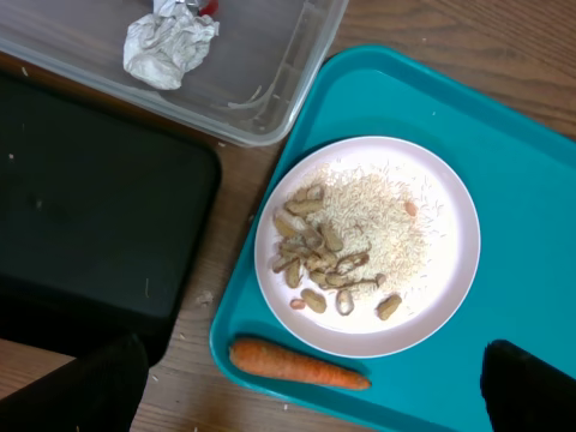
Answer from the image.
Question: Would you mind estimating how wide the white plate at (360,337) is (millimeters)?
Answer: approximately 184 mm

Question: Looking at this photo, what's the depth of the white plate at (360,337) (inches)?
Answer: approximately 13.5 in

